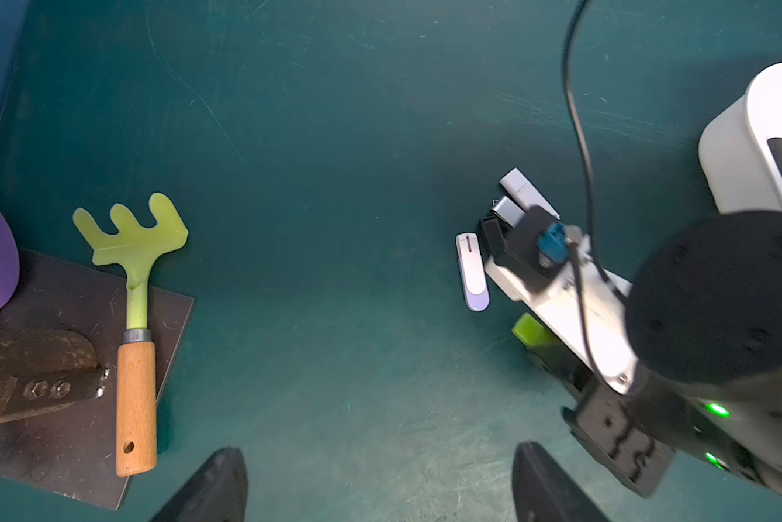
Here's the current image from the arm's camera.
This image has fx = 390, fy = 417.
### Determine whether the white flash drive @ column 471, row 268 is positioned to the right of the gripper in the frame. Answer yes or no.
Yes

### Going 4 inches along the direction the fingers point: short of the white flash drive @ column 471, row 268 still? Answer yes or no.
Yes

